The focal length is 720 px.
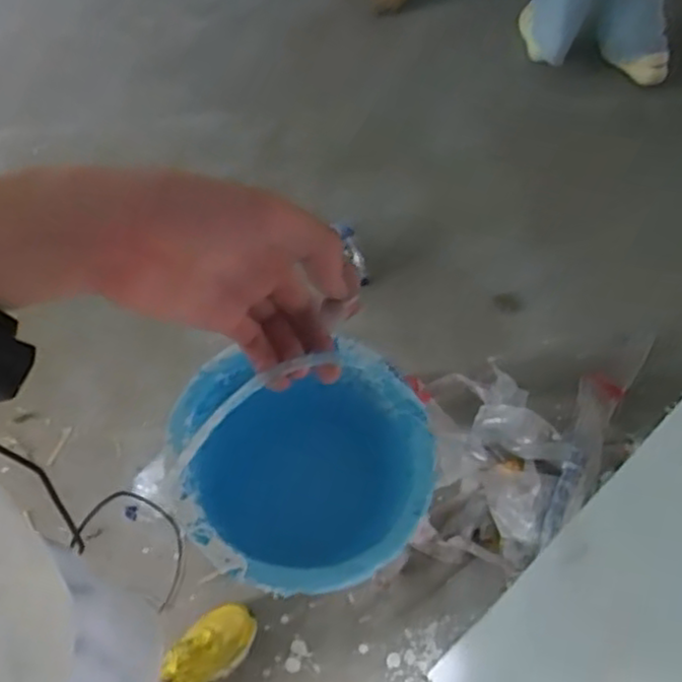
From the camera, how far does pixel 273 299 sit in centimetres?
39.5

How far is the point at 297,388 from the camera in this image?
59.3 cm

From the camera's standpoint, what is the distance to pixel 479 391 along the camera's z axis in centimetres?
157.7

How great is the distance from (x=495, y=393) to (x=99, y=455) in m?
0.87

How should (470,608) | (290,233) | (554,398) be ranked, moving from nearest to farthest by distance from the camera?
(290,233) → (470,608) → (554,398)

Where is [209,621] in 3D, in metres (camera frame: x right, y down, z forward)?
(-0.246, 0.525, 1.343)

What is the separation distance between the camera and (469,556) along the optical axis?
1389mm

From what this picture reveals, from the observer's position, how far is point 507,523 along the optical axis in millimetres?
1334

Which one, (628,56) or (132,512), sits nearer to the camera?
(132,512)

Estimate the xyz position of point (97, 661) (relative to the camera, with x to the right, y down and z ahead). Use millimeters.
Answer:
(-191, 252, 565)

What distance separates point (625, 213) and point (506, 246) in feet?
2.30

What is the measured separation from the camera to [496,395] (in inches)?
57.65

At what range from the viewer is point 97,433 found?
1613 mm

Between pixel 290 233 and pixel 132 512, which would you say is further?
pixel 132 512

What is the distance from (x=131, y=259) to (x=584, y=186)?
2238mm

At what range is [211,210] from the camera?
30.6 cm

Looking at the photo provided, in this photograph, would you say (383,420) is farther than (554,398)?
No

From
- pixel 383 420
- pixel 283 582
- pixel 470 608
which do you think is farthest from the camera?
pixel 470 608

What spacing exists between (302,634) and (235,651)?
136 mm

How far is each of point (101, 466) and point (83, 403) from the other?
0.16 meters

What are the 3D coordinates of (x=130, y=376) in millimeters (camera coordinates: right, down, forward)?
(-477, 79, 1626)

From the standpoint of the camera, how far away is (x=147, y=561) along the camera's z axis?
1.46 meters

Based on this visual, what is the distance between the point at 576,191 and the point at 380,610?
1.55m
